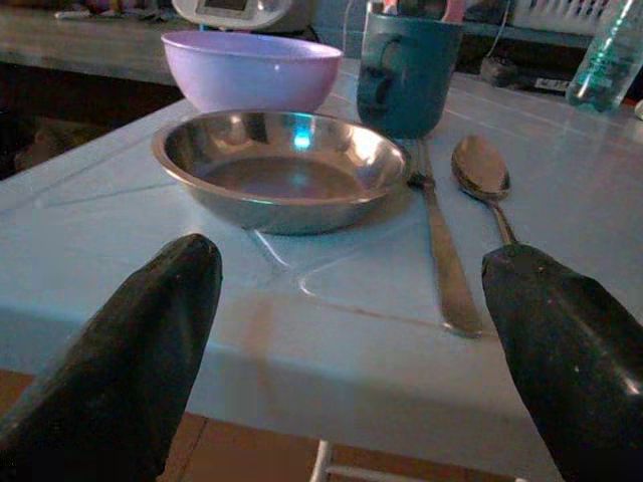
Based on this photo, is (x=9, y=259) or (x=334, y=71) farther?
(x=334, y=71)

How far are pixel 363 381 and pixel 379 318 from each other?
0.030m

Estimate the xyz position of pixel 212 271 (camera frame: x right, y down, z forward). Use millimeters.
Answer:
(-25, 8, 92)

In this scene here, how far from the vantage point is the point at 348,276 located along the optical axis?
169 mm

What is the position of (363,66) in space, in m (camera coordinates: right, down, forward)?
(0.031, -0.131, 0.308)

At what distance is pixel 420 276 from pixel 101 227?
14.4cm

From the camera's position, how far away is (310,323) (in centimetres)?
14.3

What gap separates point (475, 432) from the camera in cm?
12.2

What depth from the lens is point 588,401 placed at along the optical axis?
2.49 inches

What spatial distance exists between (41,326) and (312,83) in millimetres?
219

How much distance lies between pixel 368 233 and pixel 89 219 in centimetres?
13.1

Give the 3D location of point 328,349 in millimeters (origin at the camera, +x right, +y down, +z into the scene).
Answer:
(2, 37, 133)

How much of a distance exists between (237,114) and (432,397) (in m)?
0.205

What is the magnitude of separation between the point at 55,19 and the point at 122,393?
964 millimetres

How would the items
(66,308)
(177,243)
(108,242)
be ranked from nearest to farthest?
1. (177,243)
2. (66,308)
3. (108,242)

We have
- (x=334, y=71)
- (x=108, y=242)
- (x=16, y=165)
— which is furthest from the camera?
(x=16, y=165)

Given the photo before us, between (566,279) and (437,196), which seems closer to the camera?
(566,279)

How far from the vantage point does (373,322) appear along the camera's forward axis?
0.147m

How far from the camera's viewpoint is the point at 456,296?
0.160 m

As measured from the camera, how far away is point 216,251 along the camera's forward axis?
0.097 metres

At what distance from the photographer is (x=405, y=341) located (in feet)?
0.459

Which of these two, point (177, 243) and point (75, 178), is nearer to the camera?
point (177, 243)

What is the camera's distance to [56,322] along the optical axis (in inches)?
5.31
